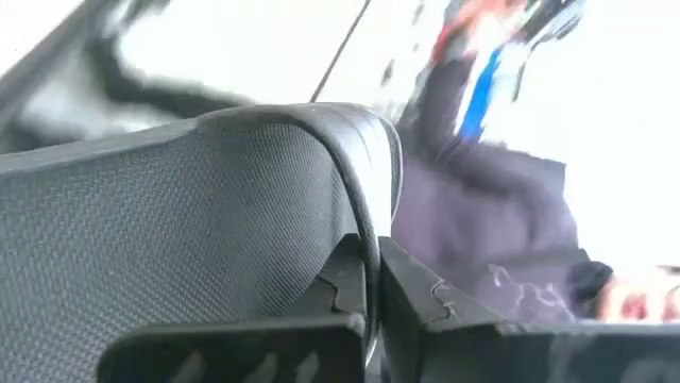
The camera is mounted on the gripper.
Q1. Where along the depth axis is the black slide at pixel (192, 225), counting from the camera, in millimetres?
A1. About 107mm

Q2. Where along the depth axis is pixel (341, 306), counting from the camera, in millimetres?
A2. About 64mm

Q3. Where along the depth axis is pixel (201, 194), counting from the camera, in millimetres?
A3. About 108mm

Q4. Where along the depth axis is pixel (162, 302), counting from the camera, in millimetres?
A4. About 101mm

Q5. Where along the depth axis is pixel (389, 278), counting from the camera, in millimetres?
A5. About 81mm

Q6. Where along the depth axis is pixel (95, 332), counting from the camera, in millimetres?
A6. About 92mm

